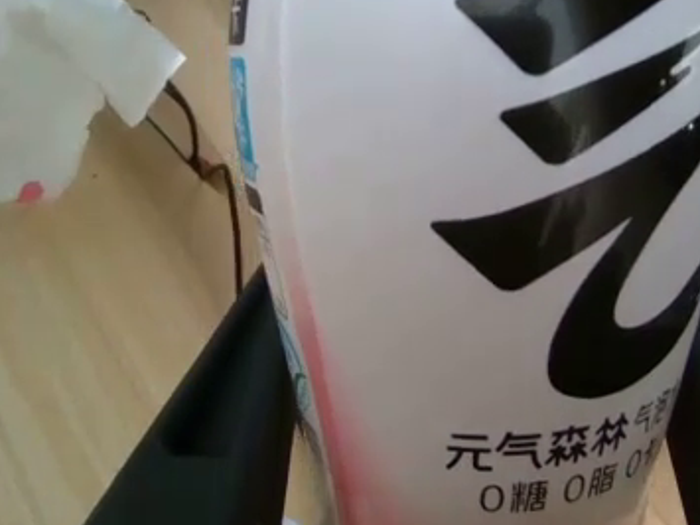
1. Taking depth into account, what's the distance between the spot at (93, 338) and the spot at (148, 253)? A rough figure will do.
0.10 metres
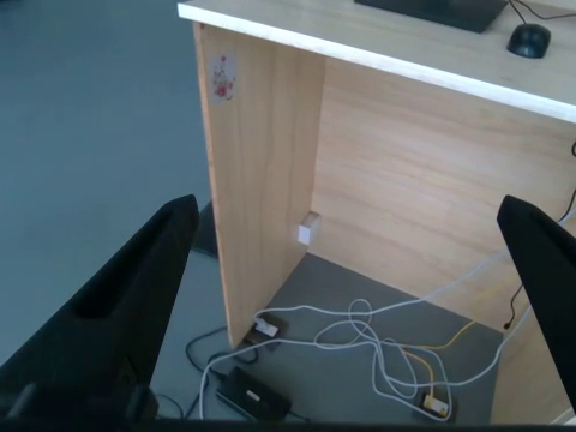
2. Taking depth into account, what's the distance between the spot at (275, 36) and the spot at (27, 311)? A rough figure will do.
1.23 metres
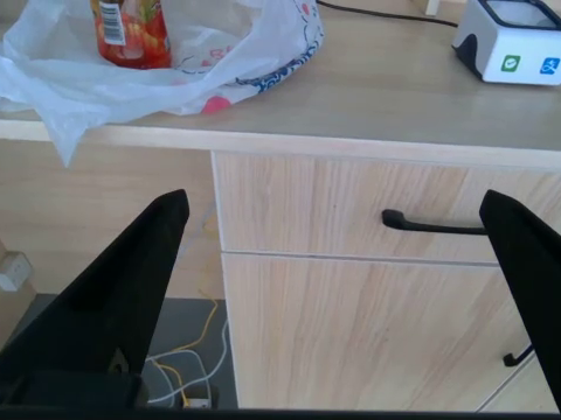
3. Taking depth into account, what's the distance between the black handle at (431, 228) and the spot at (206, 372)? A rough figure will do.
0.97 metres
